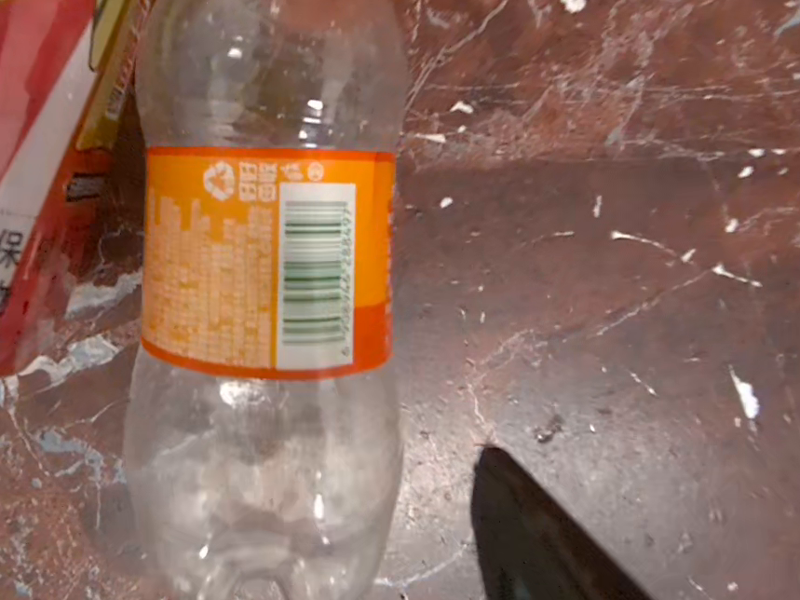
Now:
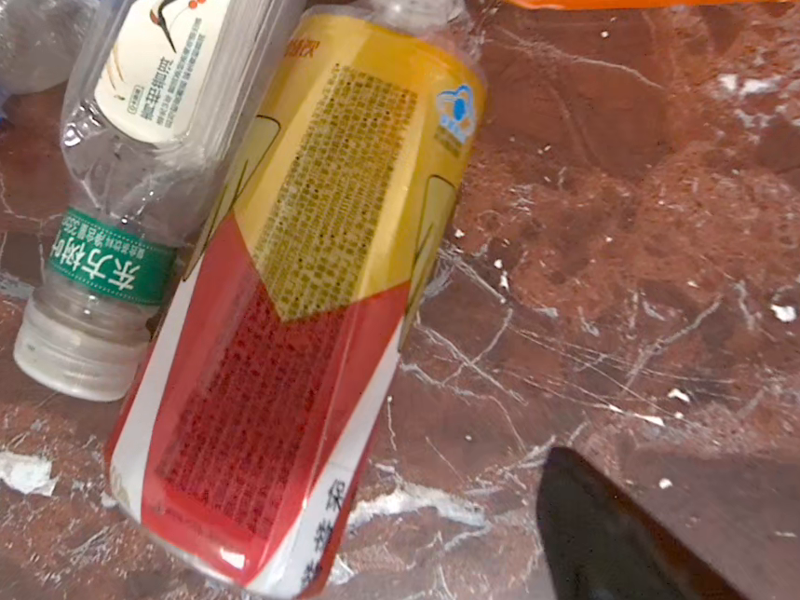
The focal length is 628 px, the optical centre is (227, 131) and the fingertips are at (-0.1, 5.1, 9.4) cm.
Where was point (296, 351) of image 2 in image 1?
out of view
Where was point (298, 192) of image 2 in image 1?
out of view
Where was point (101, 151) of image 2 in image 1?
out of view
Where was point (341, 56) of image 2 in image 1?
out of view
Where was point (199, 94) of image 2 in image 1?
out of view
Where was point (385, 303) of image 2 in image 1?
[56, 0]
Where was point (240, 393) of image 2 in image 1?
out of view
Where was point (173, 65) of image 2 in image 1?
out of view
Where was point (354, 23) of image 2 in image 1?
out of view
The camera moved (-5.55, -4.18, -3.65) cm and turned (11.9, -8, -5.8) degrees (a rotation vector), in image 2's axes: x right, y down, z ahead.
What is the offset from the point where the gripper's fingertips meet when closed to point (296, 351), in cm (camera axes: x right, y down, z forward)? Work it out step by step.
Match in image 1: out of view, so can't triangulate
Estimated depth ≈ 15.8 cm
Right of the camera ≈ 1.7 cm
Down from the camera ≈ 5.2 cm
Offset = (right, down, depth) - fingertips = (1.7, 5.2, 15.8) - (-0.1, 5.1, 9.4) = (1.8, 0.1, 6.4) cm
If I closed now, would that point be between the fingertips? no
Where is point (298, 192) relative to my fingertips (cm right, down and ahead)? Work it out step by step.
Match in image 1: out of view, so can't triangulate
Estimated depth ≈ 16.8 cm
Right of the camera = (x - centre x) * depth / focal length = (298 - 227) * 16.8 / 628 = 1.9 cm
Down from the camera = (y - centre y) * depth / focal length = (192 - 131) * 16.8 / 628 = 1.6 cm
Offset = (right, down, depth) - fingertips = (1.9, 1.6, 16.8) - (-0.1, 5.1, 9.4) = (2.0, -3.5, 7.4) cm
If I closed now, would that point be between the fingertips? no
